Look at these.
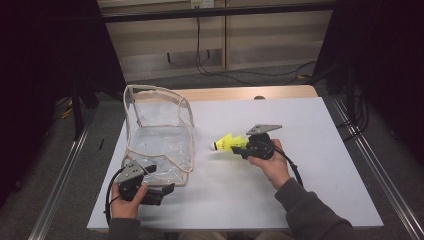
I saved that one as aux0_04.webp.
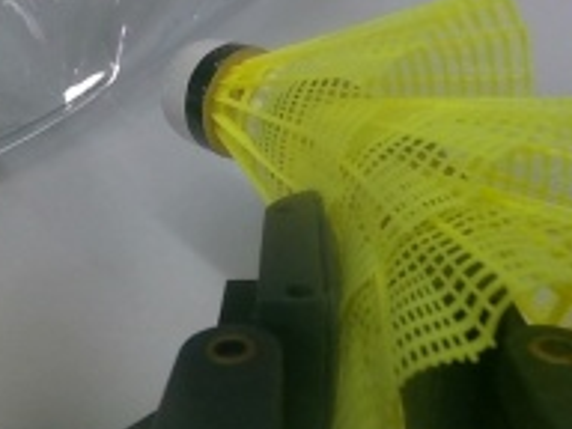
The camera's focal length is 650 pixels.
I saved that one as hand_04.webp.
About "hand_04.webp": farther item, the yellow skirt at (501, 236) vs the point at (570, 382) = yellow skirt at (501, 236)
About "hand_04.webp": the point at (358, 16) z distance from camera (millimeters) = 234
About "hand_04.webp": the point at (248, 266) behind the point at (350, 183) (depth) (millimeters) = 69
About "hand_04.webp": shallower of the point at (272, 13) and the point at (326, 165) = point at (326, 165)
